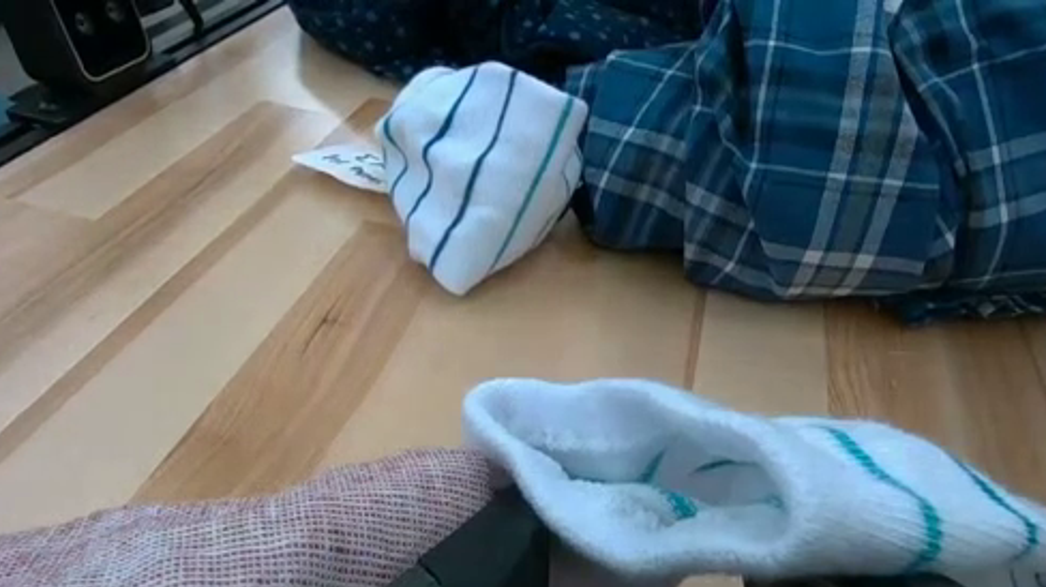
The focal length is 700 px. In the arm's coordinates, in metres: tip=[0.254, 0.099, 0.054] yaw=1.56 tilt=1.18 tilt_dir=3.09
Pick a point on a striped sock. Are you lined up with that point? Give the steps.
Striped sock: pixel (633, 515)
Where the gripper would land if lowered straight down: (639, 508)
Gap right in the picture ≈ -0.005 m
Gap up in the picture ≈ -0.014 m
Picture right, in the arm's axes = (cos(yaw), sin(yaw)) = (cos(1.56), sin(1.56)) = (0.011, 1.000)
Picture up, in the arm's axes = (-sin(yaw), cos(yaw)) = (-1.000, 0.011)
Move = gap right × picture right + gap up × picture up = -0.005 × (0.011, 1.000) + (-0.014) × (-1.000, 0.011) = (0.014, -0.005) m
Goal = tip + move = (0.254, 0.099) + (0.014, -0.005) = (0.268, 0.094) m
Distance to move = √(0.014² + (-0.005)²) = 0.015 m
Lined up (within 0.02 m)? 0.015 < 0.02, so yes
